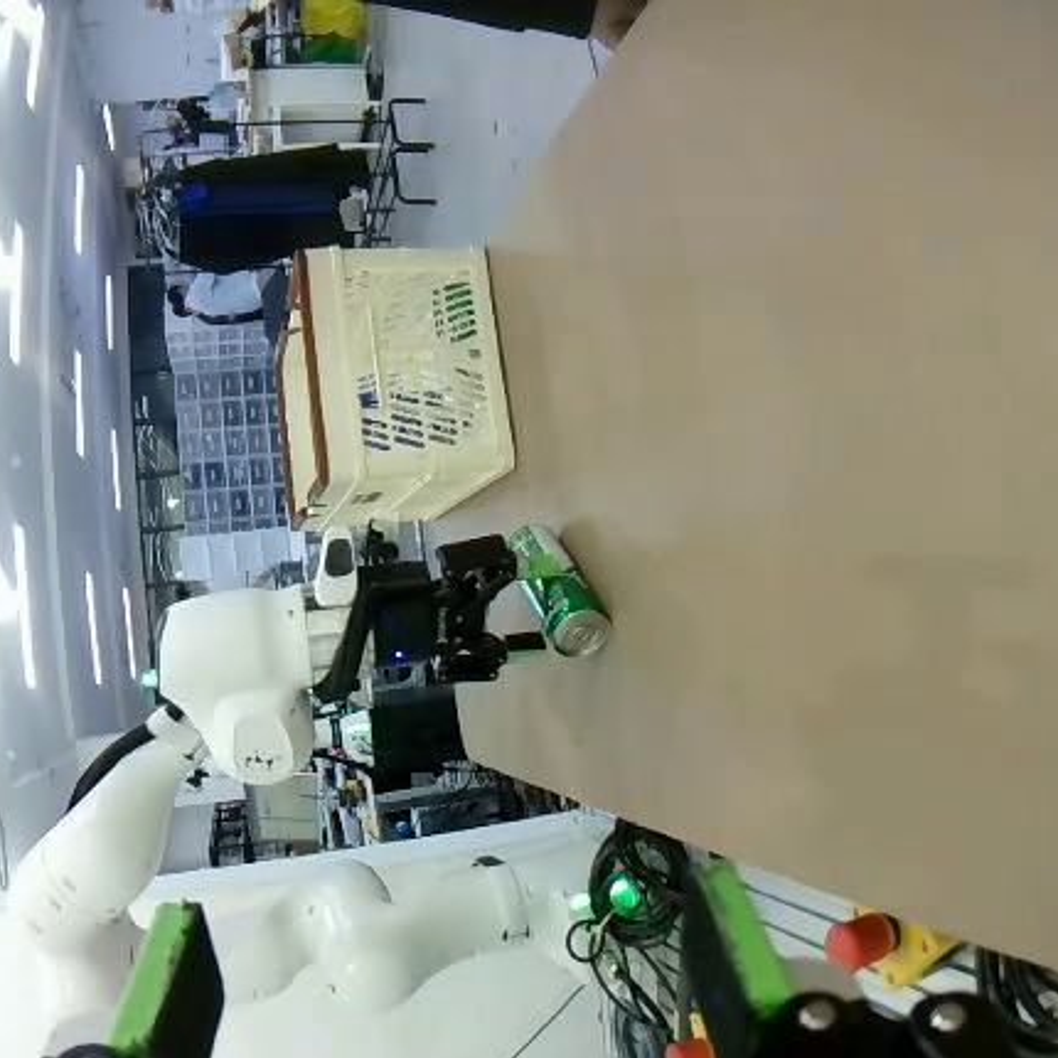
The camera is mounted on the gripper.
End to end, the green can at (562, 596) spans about 0.124 meters.
